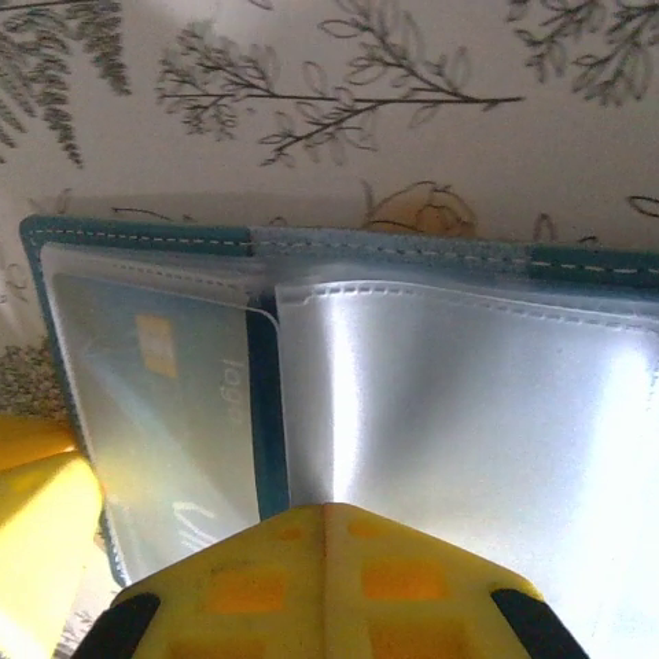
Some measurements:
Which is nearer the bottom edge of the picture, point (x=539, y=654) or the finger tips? point (x=539, y=654)
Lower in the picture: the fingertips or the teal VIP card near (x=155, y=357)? the fingertips
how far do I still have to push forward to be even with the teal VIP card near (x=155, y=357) 1.8 cm
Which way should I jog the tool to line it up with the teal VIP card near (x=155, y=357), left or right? left
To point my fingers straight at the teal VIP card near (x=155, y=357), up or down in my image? up
